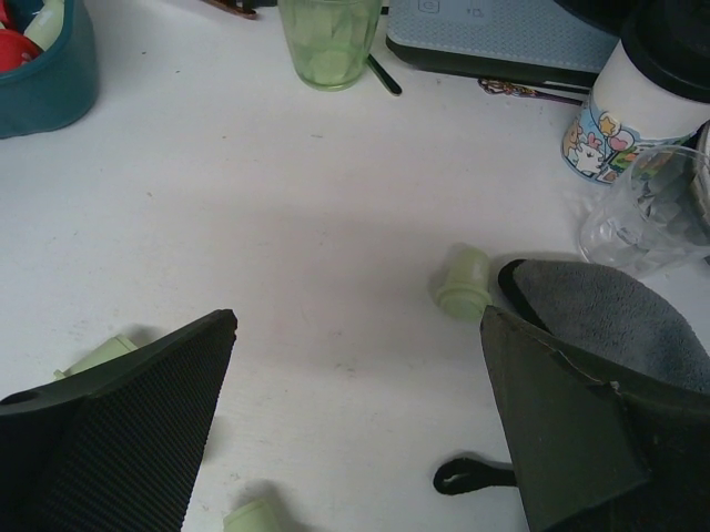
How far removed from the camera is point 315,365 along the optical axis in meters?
0.276

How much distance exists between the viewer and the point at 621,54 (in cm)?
27.3

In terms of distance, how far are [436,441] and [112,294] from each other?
0.750 ft

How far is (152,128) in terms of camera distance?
34.2 cm

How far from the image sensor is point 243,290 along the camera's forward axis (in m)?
0.293

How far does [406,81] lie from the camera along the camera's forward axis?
14.96 inches

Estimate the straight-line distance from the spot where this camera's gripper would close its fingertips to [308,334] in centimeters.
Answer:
14.0

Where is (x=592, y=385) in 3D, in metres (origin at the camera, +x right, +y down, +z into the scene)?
(0.043, 0.022, 0.080)

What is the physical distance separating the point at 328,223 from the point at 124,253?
0.468 feet

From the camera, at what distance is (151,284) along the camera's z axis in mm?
291

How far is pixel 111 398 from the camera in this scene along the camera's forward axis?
8.0cm

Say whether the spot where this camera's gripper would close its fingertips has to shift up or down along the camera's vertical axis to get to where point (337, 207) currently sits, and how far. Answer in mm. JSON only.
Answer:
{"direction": "up", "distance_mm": 63}

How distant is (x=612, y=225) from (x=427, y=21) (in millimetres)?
210

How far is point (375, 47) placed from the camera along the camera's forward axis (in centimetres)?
39.2

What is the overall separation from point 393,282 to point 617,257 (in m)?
0.147

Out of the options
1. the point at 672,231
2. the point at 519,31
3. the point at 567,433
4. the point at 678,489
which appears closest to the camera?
the point at 678,489

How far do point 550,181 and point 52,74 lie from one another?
371 mm

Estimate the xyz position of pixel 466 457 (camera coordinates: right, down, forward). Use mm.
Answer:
(65, 113, 260)

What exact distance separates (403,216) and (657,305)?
16.8 cm

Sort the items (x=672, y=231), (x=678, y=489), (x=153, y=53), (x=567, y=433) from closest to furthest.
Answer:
(x=678, y=489) → (x=567, y=433) → (x=672, y=231) → (x=153, y=53)

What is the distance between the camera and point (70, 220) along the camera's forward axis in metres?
0.306

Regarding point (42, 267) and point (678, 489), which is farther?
point (42, 267)

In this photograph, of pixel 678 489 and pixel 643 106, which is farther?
pixel 643 106

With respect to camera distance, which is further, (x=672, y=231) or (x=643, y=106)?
(x=672, y=231)

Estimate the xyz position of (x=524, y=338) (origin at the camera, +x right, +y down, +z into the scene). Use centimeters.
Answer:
(4.3, 1.8, 11.2)

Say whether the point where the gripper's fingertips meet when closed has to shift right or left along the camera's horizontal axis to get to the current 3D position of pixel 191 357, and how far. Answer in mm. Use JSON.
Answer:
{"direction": "left", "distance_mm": 39}

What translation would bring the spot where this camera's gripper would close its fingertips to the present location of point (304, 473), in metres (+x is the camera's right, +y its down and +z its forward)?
(-0.025, 0.101, 0.102)
